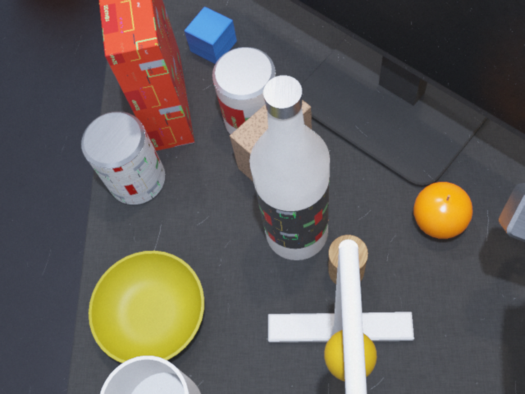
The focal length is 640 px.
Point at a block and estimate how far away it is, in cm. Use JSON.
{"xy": [211, 35], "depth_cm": 84.8}
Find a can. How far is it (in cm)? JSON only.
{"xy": [124, 157], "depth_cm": 71.0}
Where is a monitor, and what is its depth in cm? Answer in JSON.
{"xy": [413, 52], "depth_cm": 71.9}
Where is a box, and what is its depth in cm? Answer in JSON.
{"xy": [148, 68], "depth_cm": 68.2}
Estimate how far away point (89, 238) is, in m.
0.794
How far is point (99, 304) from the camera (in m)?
0.734
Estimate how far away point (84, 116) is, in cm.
185.1
